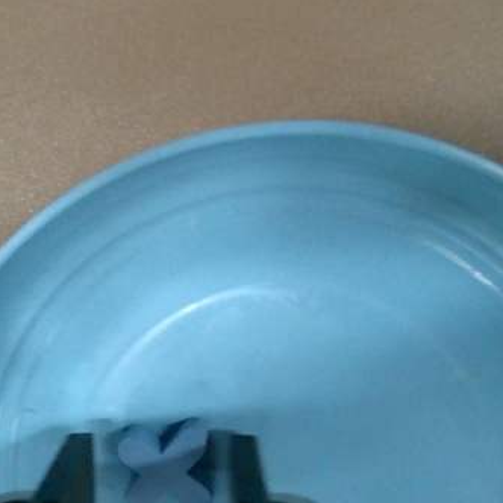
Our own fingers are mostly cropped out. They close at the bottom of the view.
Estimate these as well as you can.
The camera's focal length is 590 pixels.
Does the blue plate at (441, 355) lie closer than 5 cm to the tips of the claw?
no

